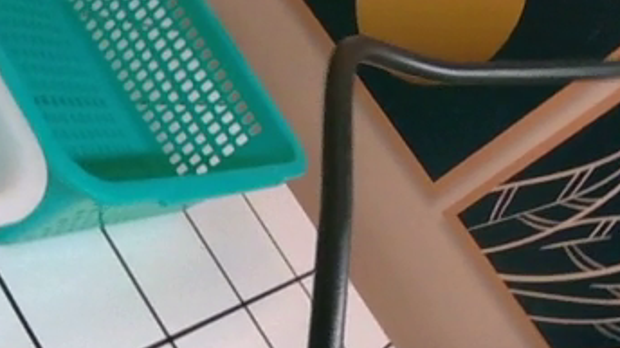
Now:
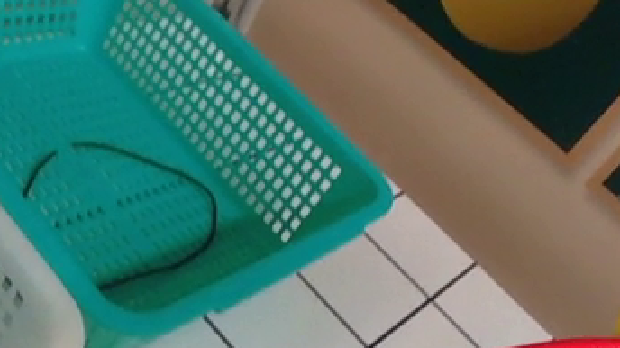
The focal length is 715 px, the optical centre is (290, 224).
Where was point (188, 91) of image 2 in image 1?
[121, 17]
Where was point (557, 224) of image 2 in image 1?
[410, 243]
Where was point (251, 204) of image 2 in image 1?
[160, 142]
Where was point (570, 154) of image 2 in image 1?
[436, 183]
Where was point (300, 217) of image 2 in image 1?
[208, 164]
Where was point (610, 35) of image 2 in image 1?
[494, 88]
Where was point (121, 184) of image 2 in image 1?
[39, 83]
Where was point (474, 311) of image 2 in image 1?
hidden
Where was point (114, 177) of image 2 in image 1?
[32, 74]
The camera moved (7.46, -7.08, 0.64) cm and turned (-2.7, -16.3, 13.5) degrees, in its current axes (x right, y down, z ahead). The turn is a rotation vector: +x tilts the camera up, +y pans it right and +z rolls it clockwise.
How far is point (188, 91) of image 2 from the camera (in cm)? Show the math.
In image 1: (121, 17)
Lens distortion: small
With the camera's turn undone = (121, 17) rotated by (2.7, 16.3, -13.5) degrees = (278, 9)
Shift in x = 278 − 188 = 90 px
Pixels from centre = 278 − 290 = -12 px
Depth = (focal length × move right − pixels from centre × move ahead) / shift = (715 × 7.46 − (-12) × 0.64) / 90 = (5333.9 − (-7.68)) / 90 = 5341.58 / 90 = 59.4 cm
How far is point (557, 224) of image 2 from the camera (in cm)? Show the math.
In image 1: (410, 243)
Lens distortion: small
With the camera's turn undone = (410, 243) rotated by (2.7, 16.3, -13.5) degrees = (631, 153)
Shift in x = 631 − 557 = 74 px
Pixels from centre = 631 − 290 = 341 px
Depth = (focal length × move right − pixels from centre × move ahead) / shift = (715 × 7.46 − 341 × 0.64) / 74 = (5333.9 − 218.24) / 74 = 5115.66 / 74 = 69.1 cm
